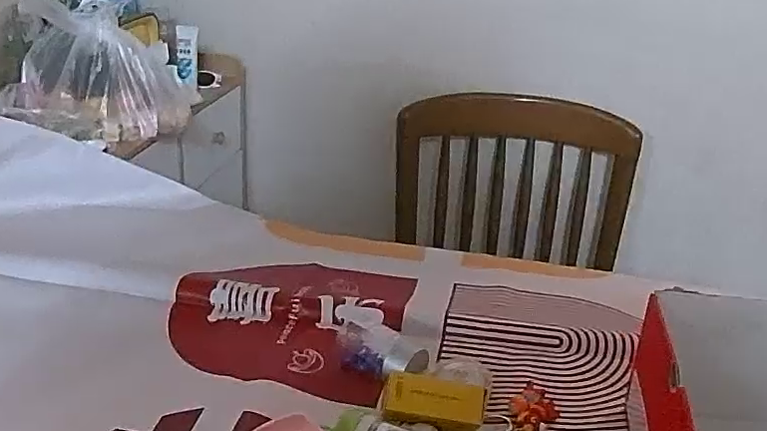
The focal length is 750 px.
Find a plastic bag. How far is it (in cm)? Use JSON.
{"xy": [92, 84], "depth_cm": 95.6}
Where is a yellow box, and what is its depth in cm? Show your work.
Pixel: (424, 399)
Edge pixels: (385, 392), (483, 411)
Apparent span = sqrt((483 - 385)^2 + (411 - 392)^2) = 100 px
Physical span ≈ 7.2 cm
Distance = focal length * physical span / apparent span = 750 * 7.2 / 100 = 54.0 cm
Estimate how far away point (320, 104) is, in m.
1.41
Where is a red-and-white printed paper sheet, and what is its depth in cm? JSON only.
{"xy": [64, 313], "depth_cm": 63.1}
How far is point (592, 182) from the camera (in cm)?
141.6
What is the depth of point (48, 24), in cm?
91.6
